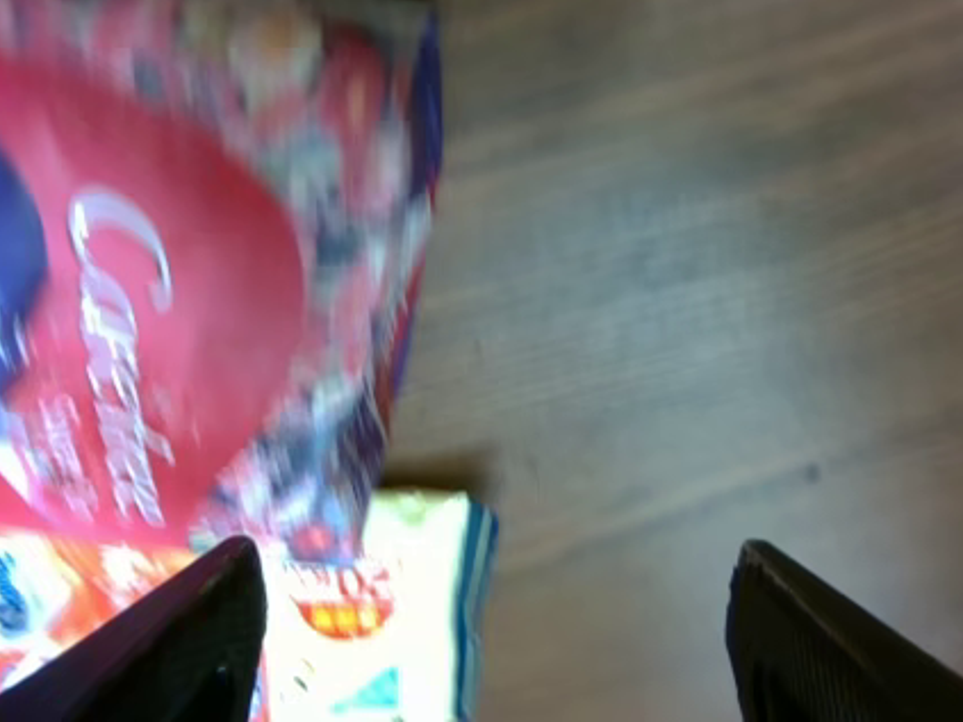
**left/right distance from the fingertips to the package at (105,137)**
For the fingers to line up with the package at (105,137), the hand should shift 5.7 centimetres to the left.

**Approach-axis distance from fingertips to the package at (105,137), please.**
The forward distance from the fingertips along the tool axis to the package at (105,137) is 3.7 centimetres.

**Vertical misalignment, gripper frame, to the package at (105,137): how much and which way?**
In the gripper's frame, the package at (105,137)'s up/down displacement from the approach line is 4.9 centimetres up.

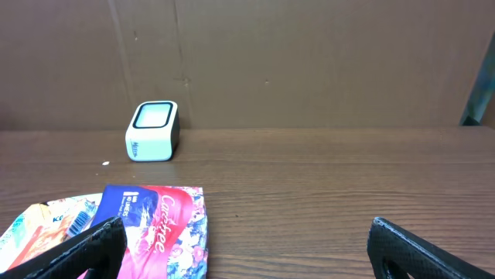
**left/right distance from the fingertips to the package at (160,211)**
For the fingers to line up with the package at (160,211), the hand should shift 9.3 centimetres to the left.

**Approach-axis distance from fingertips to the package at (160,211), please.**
The forward distance from the fingertips along the tool axis to the package at (160,211) is 14.2 centimetres.

